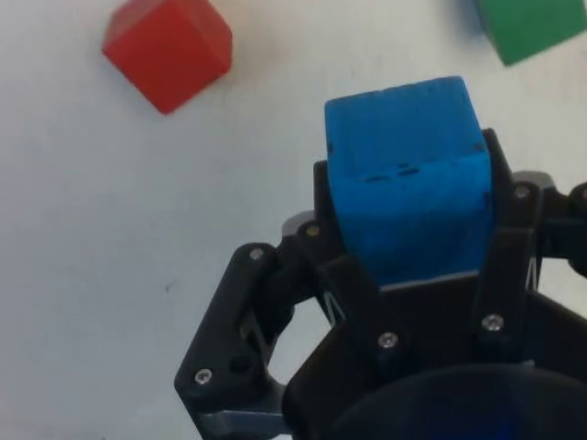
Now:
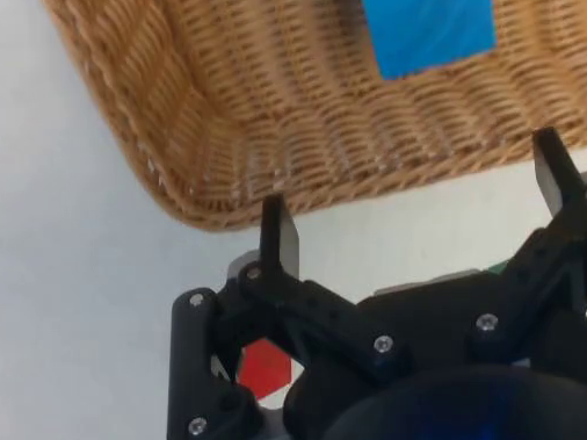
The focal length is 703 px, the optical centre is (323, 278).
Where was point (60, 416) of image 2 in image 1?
out of view
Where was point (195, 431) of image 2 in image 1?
moved
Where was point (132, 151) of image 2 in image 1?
out of view
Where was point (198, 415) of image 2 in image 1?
moved
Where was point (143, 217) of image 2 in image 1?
out of view
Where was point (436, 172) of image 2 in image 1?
out of view
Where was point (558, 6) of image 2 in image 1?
out of view
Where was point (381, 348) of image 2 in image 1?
moved
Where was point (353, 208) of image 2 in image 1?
out of view
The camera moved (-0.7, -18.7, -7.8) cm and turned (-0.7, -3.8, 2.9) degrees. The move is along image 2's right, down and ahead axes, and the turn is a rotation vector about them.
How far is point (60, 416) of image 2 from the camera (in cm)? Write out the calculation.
In image 1: out of view, so can't triangulate
Depth by eye ~ 56.2 cm
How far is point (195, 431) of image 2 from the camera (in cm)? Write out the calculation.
In image 1: it moved, so can't triangulate
Depth by eye ~ 14.7 cm
